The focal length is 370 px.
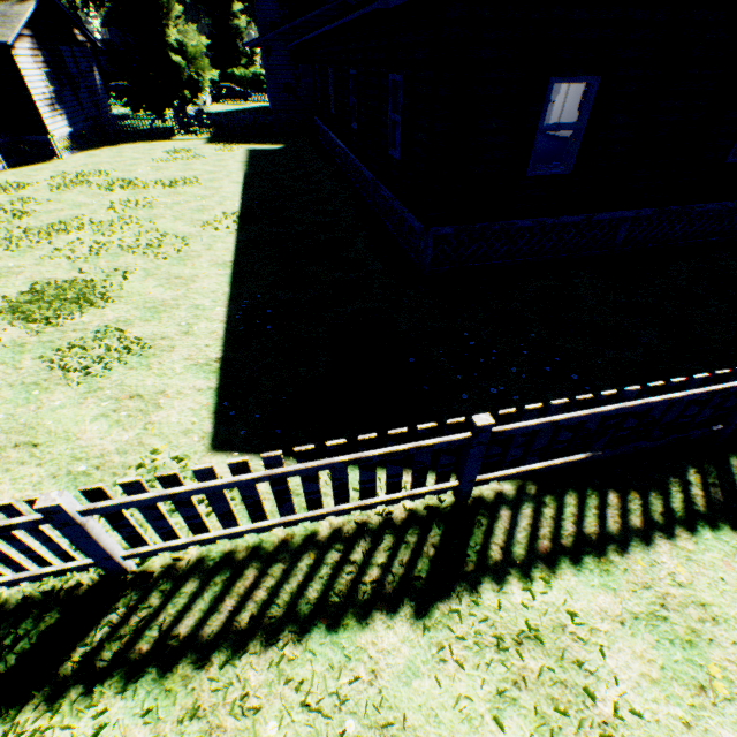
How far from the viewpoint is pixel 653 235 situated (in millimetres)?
10344

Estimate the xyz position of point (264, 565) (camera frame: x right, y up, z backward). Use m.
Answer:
(-1.03, -1.95, -3.64)

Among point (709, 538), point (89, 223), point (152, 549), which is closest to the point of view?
point (152, 549)

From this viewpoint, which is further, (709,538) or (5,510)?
(709,538)

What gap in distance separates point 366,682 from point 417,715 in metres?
0.43

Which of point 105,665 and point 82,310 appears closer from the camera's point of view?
point 105,665

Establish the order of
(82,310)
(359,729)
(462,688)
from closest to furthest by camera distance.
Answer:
(359,729), (462,688), (82,310)

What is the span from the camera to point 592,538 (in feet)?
12.6

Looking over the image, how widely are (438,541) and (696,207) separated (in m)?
10.5

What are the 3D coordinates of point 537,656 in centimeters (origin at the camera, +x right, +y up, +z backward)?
(141, -241, -308)

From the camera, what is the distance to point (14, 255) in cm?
952

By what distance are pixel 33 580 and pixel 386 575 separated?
3310mm

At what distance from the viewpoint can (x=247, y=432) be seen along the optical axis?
4949 mm

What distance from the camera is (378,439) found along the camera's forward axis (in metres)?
4.85

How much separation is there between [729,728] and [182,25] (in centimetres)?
3678

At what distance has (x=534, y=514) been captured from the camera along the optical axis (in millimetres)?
4043

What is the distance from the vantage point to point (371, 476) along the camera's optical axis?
361cm

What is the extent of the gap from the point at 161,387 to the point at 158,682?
12.4ft

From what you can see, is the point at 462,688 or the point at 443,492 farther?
the point at 443,492

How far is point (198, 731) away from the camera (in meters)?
2.70

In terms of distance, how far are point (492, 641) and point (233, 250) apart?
9676 mm

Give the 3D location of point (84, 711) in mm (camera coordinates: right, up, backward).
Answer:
(-2159, -2606, -2803)

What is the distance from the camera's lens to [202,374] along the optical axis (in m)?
5.86
